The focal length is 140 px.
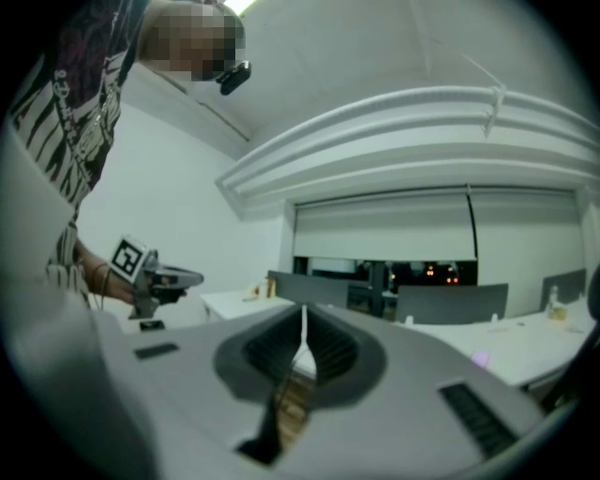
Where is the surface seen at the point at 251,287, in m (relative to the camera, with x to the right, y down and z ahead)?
(-0.508, 0.498, 1.289)

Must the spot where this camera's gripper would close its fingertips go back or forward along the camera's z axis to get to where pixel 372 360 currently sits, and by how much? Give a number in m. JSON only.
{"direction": "back", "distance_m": 0.062}

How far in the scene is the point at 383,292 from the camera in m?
1.075

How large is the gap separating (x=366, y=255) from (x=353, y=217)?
0.371m

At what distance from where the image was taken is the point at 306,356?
0.475 metres

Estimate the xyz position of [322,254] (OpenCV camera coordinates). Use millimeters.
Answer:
(193, 183, 1405)

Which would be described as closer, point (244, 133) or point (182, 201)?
point (182, 201)

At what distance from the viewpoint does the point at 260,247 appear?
164.0 centimetres

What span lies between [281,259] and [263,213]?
0.652m

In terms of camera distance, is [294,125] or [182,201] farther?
[294,125]

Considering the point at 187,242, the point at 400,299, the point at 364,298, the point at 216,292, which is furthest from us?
the point at 216,292

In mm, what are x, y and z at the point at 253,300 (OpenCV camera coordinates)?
(-423, 541, 1095)

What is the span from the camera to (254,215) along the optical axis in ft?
6.024

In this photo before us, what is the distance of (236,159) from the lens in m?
2.052

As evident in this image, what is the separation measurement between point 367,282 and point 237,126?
311.4 cm

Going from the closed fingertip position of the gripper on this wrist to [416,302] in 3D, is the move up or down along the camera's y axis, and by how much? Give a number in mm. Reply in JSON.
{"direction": "down", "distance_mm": 348}

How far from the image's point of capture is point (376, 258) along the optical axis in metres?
1.119

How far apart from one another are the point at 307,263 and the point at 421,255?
1.203 meters

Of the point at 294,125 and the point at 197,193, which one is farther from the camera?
the point at 294,125

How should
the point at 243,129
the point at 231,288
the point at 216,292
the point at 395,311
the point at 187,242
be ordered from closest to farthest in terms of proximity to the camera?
1. the point at 395,311
2. the point at 187,242
3. the point at 216,292
4. the point at 231,288
5. the point at 243,129

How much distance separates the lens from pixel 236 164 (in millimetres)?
1307

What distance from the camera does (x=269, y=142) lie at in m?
1.029

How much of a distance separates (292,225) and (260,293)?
0.826 metres

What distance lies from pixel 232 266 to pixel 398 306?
6.262ft

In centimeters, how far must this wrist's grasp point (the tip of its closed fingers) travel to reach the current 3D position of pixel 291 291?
116.4

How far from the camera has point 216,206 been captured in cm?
166.6

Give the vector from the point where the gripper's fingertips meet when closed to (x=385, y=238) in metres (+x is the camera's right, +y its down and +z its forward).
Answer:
(0.703, -0.034, 0.997)
